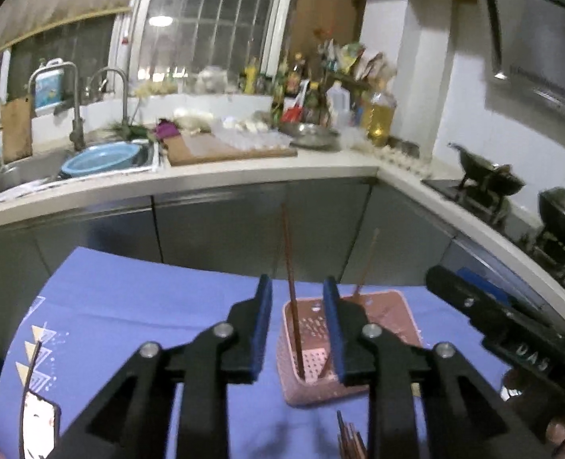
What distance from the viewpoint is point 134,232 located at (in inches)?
21.61

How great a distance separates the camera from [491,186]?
617 mm

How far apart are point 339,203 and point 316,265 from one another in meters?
0.28

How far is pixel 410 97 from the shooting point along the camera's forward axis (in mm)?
1032

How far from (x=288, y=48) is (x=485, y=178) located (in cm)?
106.7

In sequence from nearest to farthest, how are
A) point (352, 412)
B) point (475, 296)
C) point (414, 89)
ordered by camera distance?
point (475, 296) → point (352, 412) → point (414, 89)

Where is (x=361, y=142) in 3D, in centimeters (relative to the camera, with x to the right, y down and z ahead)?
(32.1, -35.7, 93.3)

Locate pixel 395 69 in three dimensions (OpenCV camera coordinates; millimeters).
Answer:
(538, -787, 922)

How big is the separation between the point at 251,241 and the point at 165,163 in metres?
0.34

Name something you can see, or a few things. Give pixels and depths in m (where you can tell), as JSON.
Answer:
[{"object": "dark chopstick", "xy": [291, 278]}, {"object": "blue cloth", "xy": [133, 294], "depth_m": 0.363}]

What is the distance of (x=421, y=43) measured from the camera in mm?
855

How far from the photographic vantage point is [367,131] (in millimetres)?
977

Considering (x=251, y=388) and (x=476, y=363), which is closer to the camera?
(x=251, y=388)

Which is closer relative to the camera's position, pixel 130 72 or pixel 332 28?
pixel 130 72

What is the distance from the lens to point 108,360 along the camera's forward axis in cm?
24.9

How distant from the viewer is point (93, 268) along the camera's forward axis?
38.3cm

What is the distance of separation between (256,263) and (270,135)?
419 mm

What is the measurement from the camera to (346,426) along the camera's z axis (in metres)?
0.24
